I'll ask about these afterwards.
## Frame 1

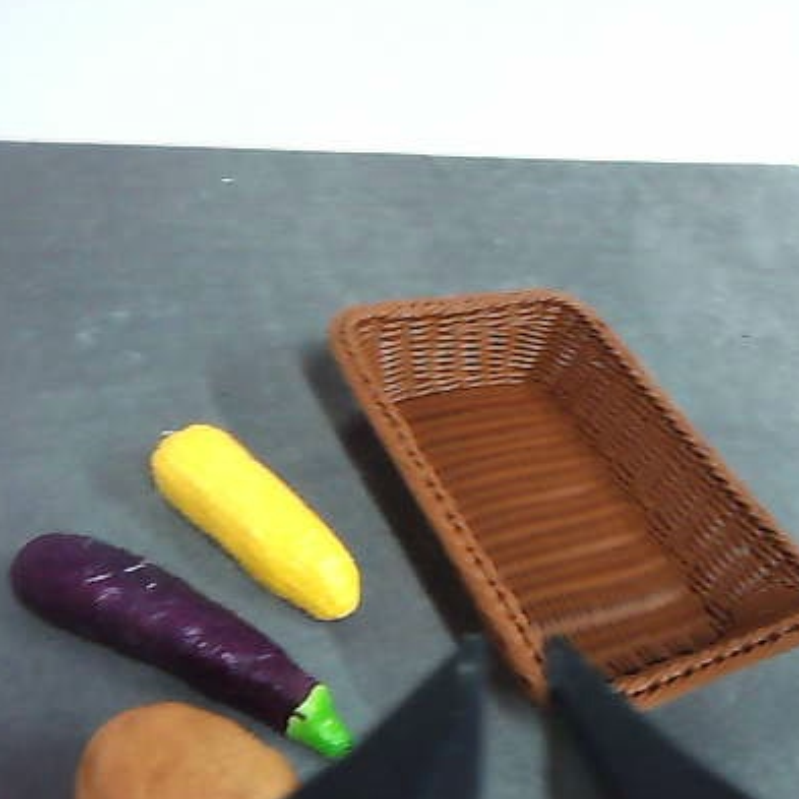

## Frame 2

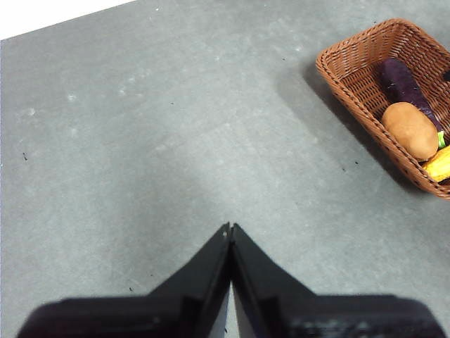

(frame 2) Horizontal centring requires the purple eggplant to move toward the left.
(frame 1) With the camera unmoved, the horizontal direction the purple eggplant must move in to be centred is right.
